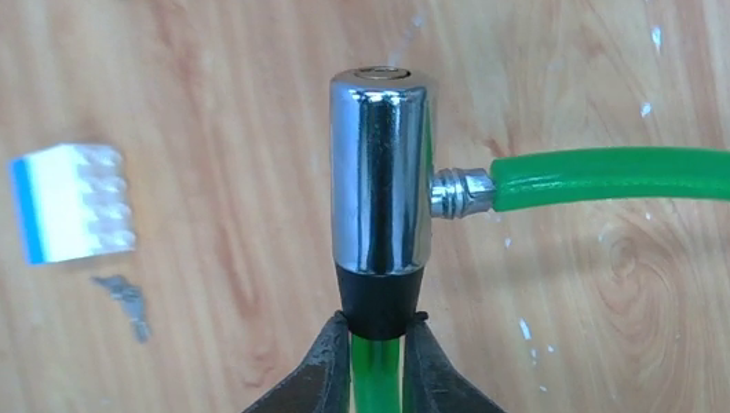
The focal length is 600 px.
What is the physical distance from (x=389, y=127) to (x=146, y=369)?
1.036 feet

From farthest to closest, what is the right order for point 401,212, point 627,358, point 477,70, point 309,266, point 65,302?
point 65,302 → point 309,266 → point 477,70 → point 627,358 → point 401,212

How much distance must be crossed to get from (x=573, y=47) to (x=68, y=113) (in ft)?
1.014

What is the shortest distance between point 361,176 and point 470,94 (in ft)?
0.513

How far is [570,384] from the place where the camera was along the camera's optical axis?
0.796 ft

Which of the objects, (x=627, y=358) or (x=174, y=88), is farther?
(x=174, y=88)

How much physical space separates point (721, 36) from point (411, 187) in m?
0.163

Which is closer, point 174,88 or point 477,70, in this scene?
point 477,70

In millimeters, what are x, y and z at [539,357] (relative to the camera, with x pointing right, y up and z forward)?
(75, -65, 249)

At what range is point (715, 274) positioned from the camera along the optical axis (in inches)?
8.48

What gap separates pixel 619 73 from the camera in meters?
0.230

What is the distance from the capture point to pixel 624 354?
0.232 meters

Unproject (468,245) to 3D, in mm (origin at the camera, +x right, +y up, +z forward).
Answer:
(46, -18, 262)

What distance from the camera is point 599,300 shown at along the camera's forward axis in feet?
0.774

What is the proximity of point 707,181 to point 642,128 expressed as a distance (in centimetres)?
10.0

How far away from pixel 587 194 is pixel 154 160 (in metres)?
0.282

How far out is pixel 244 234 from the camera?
1.063 feet

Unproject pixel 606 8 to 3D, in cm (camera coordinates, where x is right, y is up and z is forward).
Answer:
(9.3, 7.5, 23.1)

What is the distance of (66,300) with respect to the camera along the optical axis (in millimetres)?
403

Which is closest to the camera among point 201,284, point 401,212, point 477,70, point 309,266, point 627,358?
point 401,212

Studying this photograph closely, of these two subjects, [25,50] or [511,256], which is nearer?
[511,256]

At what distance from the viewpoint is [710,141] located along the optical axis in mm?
215

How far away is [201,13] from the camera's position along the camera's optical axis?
330 millimetres
